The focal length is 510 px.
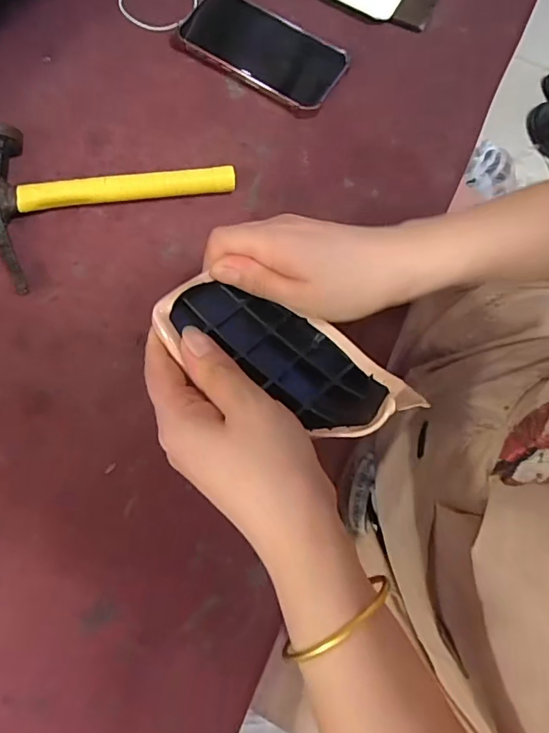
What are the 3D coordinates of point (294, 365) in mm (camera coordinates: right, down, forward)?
(9, -5, 295)

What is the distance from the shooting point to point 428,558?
1.141 feet

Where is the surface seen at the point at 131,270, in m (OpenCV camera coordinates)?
(-0.112, -0.078, 0.375)

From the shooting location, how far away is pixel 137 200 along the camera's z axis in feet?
1.245

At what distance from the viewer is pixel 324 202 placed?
1.330ft

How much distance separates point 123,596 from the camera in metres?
0.338

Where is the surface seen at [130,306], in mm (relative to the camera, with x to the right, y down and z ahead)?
(-111, -49, 373)

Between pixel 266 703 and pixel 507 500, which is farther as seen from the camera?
pixel 266 703

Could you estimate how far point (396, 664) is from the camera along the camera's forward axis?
0.780 feet

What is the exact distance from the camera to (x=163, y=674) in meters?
0.335

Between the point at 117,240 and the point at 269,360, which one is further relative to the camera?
the point at 117,240

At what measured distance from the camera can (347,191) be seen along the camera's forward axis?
1.334 feet

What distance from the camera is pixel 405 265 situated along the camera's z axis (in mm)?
281

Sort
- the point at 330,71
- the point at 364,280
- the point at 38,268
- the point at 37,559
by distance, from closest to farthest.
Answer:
the point at 364,280
the point at 37,559
the point at 38,268
the point at 330,71

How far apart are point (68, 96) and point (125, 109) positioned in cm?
5.1

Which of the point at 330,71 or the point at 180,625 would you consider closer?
the point at 180,625

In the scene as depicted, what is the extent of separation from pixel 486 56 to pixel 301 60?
0.176m

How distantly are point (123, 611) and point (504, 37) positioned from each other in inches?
22.62

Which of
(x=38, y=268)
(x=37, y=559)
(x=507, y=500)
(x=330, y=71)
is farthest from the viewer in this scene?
(x=330, y=71)

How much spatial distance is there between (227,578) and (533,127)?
134.3cm

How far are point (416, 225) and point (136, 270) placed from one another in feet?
0.676

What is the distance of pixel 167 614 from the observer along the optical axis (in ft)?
1.114

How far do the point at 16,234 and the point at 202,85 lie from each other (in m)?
0.205
